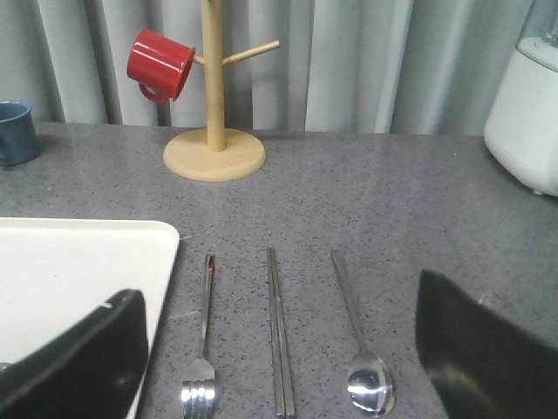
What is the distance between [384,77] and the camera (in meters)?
0.691

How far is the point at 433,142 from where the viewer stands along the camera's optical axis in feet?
2.329

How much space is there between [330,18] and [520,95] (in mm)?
279

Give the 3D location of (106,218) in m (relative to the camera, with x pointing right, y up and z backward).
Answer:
(-0.197, -0.022, -0.502)

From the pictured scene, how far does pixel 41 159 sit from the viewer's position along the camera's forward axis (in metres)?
0.607

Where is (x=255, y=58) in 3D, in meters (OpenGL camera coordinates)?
(-0.033, 0.217, -0.666)

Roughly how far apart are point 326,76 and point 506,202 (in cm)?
32.1

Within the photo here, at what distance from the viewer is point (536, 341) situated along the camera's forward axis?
81mm

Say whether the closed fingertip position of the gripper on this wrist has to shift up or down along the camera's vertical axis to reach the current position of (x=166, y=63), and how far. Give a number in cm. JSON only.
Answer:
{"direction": "up", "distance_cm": 19.9}

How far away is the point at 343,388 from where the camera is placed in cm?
33.9

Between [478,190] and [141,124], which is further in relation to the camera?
[141,124]

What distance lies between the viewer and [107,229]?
1.570 feet

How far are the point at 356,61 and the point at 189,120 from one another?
0.950 feet

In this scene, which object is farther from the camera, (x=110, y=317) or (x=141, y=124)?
(x=141, y=124)

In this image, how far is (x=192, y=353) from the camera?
1.177 ft

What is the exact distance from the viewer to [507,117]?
0.589 m

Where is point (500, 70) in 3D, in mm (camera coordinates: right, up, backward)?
(353, 204, -685)

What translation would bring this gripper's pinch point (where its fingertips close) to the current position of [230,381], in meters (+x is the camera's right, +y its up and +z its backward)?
(-0.039, -0.111, -0.223)

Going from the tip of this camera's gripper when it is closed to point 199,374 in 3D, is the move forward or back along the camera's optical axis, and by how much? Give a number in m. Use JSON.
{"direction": "forward", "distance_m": 0.220}

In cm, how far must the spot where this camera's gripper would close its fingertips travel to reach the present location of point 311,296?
30.8

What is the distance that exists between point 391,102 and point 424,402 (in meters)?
0.504

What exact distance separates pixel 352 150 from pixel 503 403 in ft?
2.023

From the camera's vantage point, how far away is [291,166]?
626mm

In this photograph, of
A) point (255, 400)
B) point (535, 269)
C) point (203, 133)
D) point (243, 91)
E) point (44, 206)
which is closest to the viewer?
point (255, 400)

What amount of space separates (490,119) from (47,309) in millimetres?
619

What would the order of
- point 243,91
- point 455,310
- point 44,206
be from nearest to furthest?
point 455,310, point 44,206, point 243,91

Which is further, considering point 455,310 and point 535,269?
point 535,269
